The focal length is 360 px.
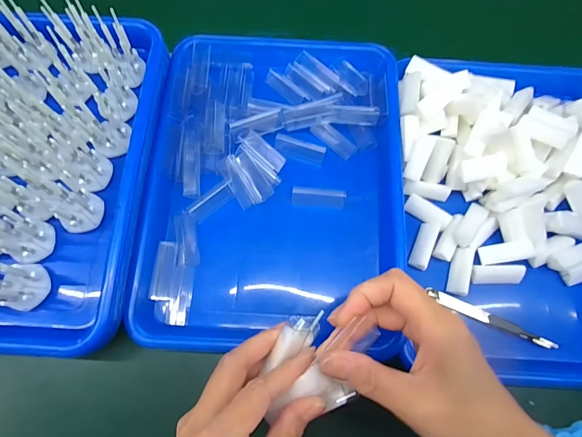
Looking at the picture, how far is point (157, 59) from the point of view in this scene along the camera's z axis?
0.374 metres

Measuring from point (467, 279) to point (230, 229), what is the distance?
233mm

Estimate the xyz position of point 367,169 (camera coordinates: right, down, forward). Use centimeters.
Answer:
(8.0, -5.1, 38.5)

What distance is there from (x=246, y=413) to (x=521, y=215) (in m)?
0.308

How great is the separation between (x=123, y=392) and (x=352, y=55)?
0.408 meters

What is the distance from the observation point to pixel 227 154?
1.230 feet

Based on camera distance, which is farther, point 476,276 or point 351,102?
point 351,102

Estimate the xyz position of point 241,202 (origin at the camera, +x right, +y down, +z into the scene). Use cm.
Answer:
(-5.0, -1.6, 36.6)

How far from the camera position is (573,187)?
37.0cm

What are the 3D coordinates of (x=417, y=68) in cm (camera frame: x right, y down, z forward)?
(13.3, -15.8, 38.7)

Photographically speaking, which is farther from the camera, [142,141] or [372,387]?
[142,141]

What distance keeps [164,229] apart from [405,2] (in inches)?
39.37

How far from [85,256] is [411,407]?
0.993ft

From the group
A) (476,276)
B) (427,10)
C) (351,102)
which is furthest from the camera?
(427,10)

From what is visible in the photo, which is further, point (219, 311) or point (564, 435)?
point (219, 311)

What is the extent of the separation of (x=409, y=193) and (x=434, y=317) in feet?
0.605

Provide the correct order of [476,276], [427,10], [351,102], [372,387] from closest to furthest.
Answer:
[372,387], [476,276], [351,102], [427,10]

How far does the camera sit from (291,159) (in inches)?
15.31

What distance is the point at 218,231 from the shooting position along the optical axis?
0.360 meters

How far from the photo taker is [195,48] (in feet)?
1.308

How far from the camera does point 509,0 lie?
3.033 feet

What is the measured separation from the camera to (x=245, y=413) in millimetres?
215

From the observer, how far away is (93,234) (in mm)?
343
